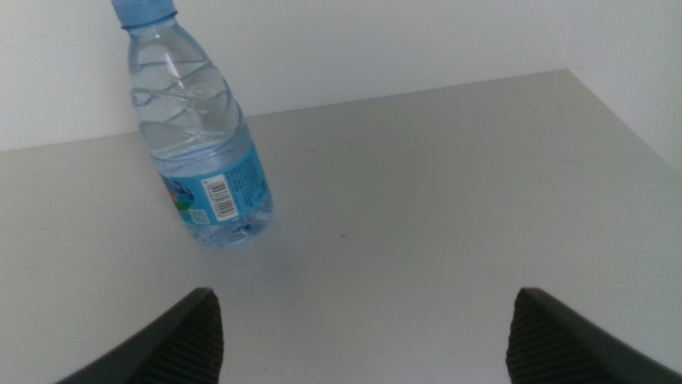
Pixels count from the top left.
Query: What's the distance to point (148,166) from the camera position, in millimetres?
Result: About 489 mm.
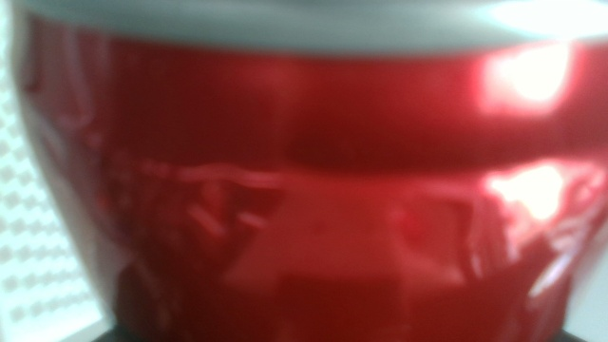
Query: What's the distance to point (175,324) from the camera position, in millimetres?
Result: About 87 mm.
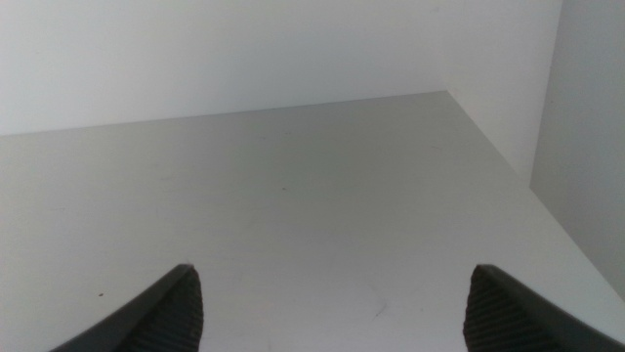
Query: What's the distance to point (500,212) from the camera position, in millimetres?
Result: About 382 mm.
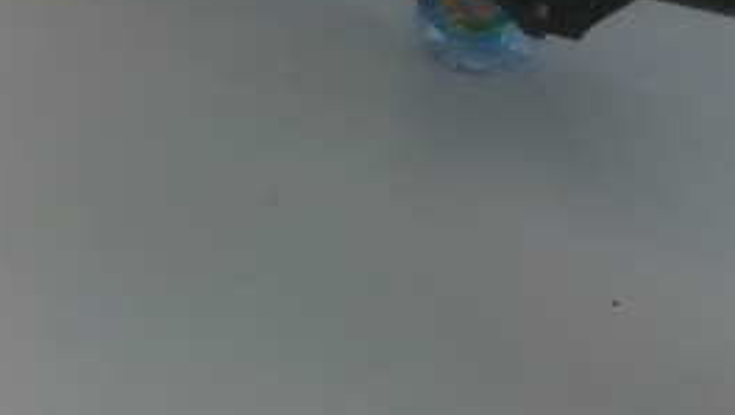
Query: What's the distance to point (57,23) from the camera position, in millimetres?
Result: About 644 mm.
